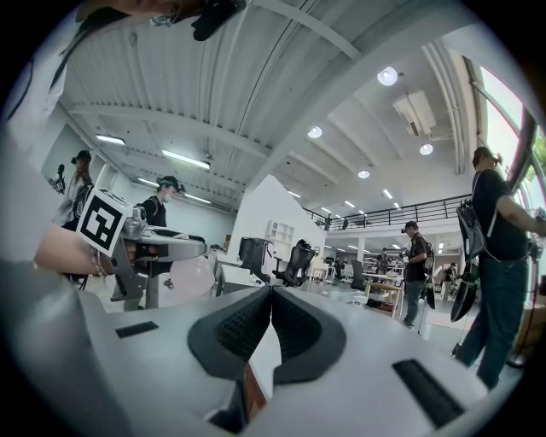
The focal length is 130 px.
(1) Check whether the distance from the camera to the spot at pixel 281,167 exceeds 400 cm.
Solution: Yes.
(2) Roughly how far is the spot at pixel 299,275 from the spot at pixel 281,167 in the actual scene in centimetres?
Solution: 685 cm.
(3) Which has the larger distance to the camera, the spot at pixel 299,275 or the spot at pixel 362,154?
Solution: The spot at pixel 362,154.
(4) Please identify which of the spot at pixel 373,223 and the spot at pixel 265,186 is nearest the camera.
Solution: The spot at pixel 265,186.
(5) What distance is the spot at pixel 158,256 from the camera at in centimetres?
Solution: 14 cm.
